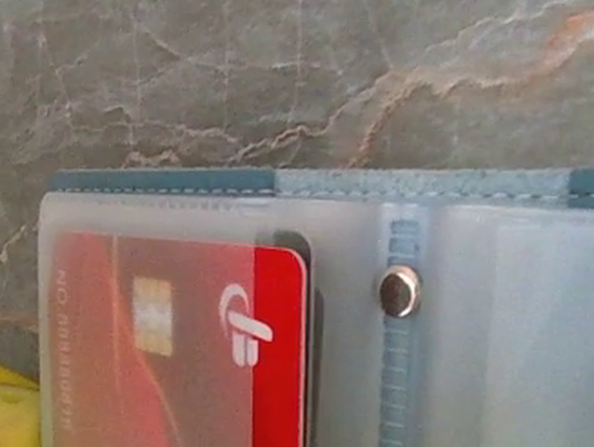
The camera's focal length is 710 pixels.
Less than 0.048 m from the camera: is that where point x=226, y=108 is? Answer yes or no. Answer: No.
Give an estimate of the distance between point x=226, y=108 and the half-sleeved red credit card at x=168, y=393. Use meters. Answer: 0.05
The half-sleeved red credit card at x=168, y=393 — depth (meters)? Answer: 0.10
